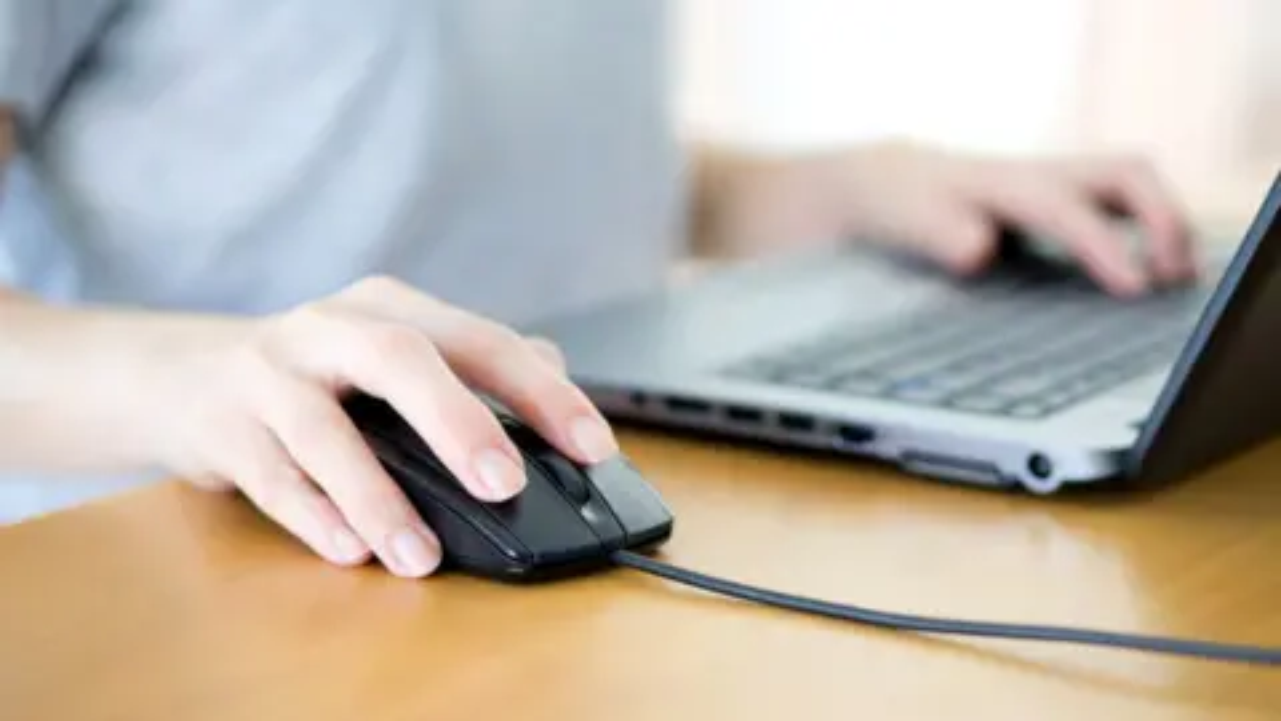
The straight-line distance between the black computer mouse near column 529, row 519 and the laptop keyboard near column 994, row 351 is 0.29 metres.
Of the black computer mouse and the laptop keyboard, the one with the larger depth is the laptop keyboard.
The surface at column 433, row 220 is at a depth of 1.43 metres.
